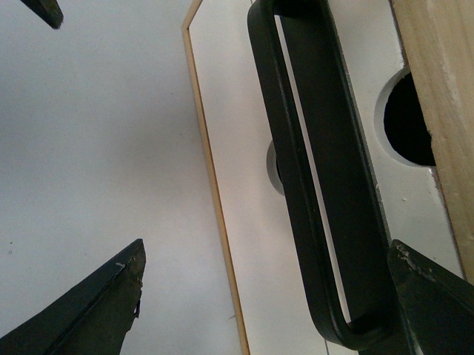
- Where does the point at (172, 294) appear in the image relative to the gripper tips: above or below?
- Below.
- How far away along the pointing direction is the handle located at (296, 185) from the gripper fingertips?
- 0.030 m.
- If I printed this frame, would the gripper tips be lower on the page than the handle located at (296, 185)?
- Yes.
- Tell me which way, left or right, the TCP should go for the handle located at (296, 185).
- Right.
